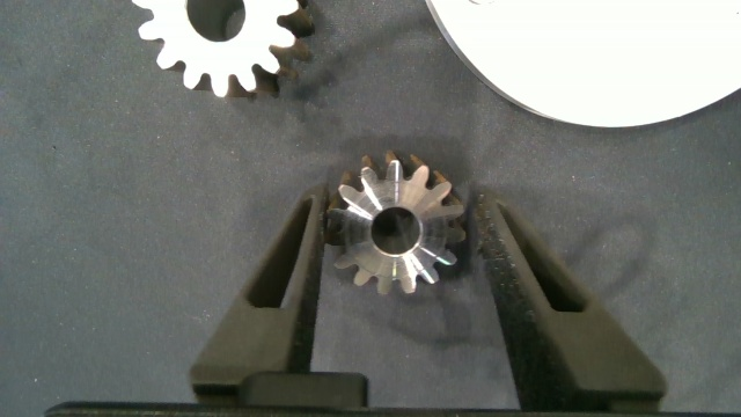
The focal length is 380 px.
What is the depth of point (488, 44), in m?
0.114
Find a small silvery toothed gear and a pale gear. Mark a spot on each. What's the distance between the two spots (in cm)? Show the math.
Small silvery toothed gear: at (400, 227), depth: about 12.6 cm
Pale gear: at (220, 58), depth: about 9.9 cm
Difference across the image: about 6.8 cm
Depth difference = 12.6 - 9.9 = 2.7 cm
Total distance = sqrt(difference across the image^2 + depth difference^2) = sqrt(6.8^2 + 2.7^2) = 7.3 cm
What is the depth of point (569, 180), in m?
0.135
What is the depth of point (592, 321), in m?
0.075
